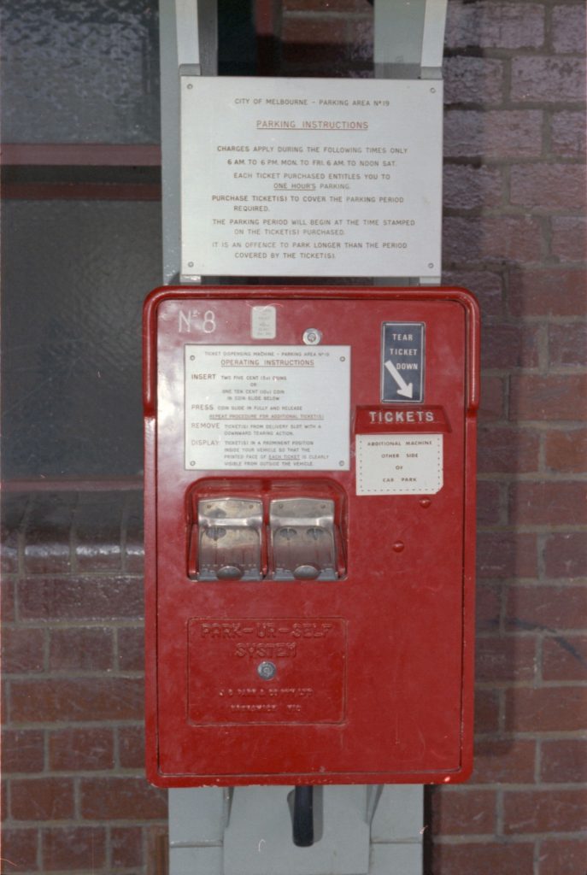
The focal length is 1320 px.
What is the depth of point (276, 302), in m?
1.743
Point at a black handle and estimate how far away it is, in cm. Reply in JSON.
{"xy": [303, 816], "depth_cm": 187.3}
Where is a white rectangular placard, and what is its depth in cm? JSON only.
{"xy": [310, 178], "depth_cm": 182.4}
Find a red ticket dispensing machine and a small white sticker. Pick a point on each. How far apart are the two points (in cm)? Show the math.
Red ticket dispensing machine: at (308, 535), depth: about 173.5 cm
Small white sticker: at (399, 464), depth: about 174.1 cm
Gap across the image: about 15.2 cm
Depth gap = 174.1 - 173.5 = 0.6 cm
Total distance = sqrt(gap across the image^2 + depth gap^2) = sqrt(15.2^2 + 0.6^2) = 15.2 cm
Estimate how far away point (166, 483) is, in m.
1.743
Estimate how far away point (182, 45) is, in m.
1.833
